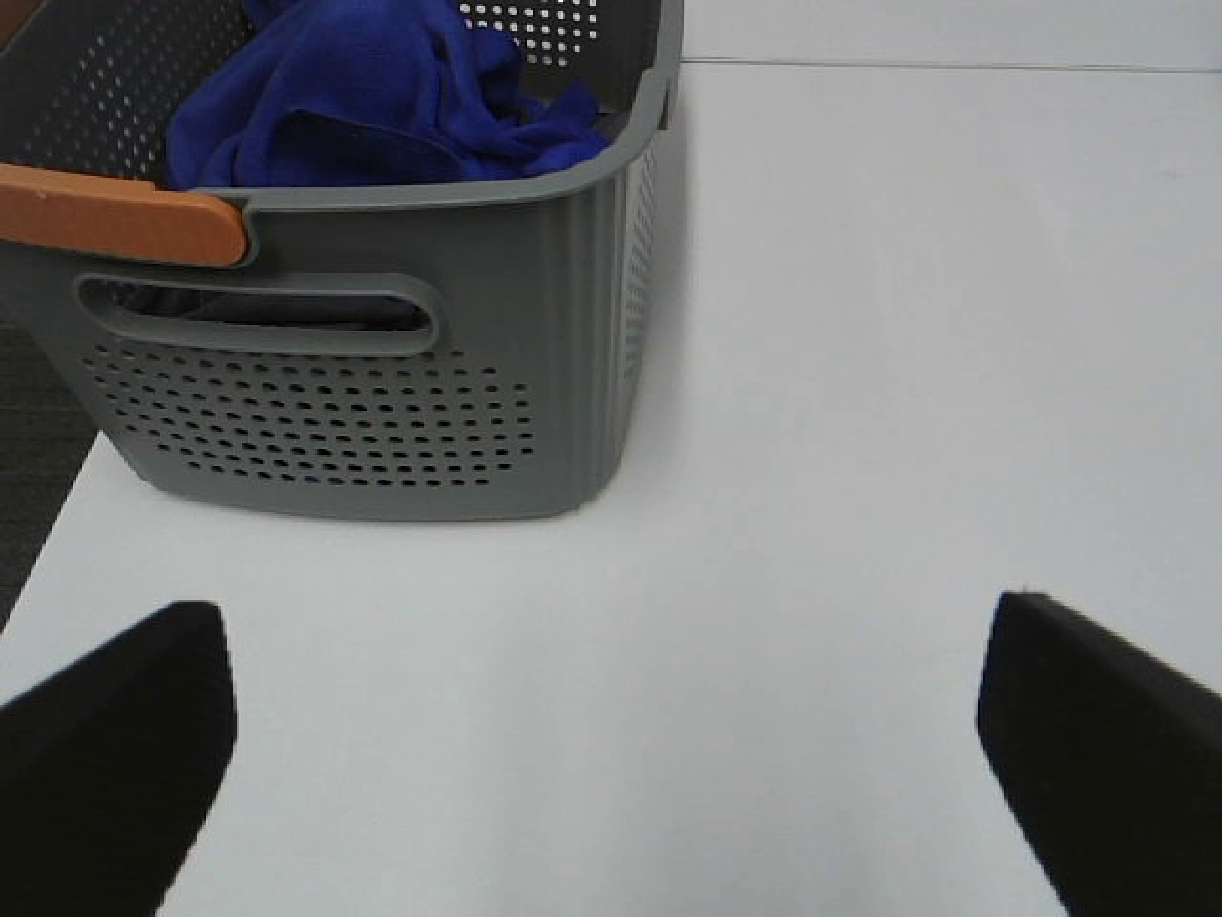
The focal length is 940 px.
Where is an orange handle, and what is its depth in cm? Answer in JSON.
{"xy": [115, 214], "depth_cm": 27.6}
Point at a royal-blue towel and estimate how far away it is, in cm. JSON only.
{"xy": [373, 92], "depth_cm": 48.6}
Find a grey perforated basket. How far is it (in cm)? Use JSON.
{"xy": [384, 409], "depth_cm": 35.9}
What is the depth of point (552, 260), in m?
0.302
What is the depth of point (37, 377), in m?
1.447
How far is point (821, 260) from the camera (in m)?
0.544
